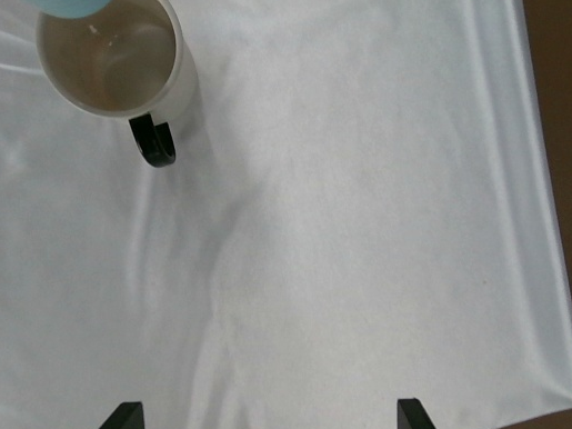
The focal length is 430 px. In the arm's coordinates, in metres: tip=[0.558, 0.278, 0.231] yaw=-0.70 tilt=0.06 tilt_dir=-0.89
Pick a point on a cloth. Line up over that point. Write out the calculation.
Cloth: pixel (343, 252)
Spot straight below the gripper: (269, 282)
Gap right in the picture ≈ 0.068 m
Gap up in the picture ≈ 0.026 m
Picture right, in the arm's axes = (cos(yaw), sin(yaw)) = (cos(-0.70), sin(-0.70)) = (0.765, -0.644)
Picture up, in the arm's axes = (-sin(yaw), cos(yaw)) = (0.644, 0.765)
Move = gap right · picture right + gap up · picture up = 0.068 · (0.765, -0.644) + 0.026 · (0.644, 0.765) = (0.069, -0.024) m
Goal = tip + move = (0.558, 0.278) + (0.069, -0.024) = (0.627, 0.254) m
Distance to move = √(0.069² + (-0.024)²) = 0.073 m
Lined up before the move (within 0.02 m)? 0.073 ≥ 0.02, so no
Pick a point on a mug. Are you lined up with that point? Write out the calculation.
Mug: pixel (118, 61)
Spot straight below the gripper: (269, 282)
Gap right in the picture ≈ -0.124 m
Gap up in the picture ≈ 0.194 m
Picture right, in the arm's axes = (cos(yaw), sin(yaw)) = (cos(-0.70), sin(-0.70)) = (0.765, -0.644)
Picture up, in the arm's axes = (-sin(yaw), cos(yaw)) = (0.644, 0.765)
Move = gap right · picture right + gap up · picture up = -0.124 · (0.765, -0.644) + 0.194 · (0.644, 0.765) = (0.030, 0.228) m
Goal = tip + move = (0.558, 0.278) + (0.030, 0.228) = (0.588, 0.506) m
Distance to move = √(0.030² + 0.228²) = 0.230 m
Lined up (within 0.02 m)? 0.230 ≥ 0.02, so no
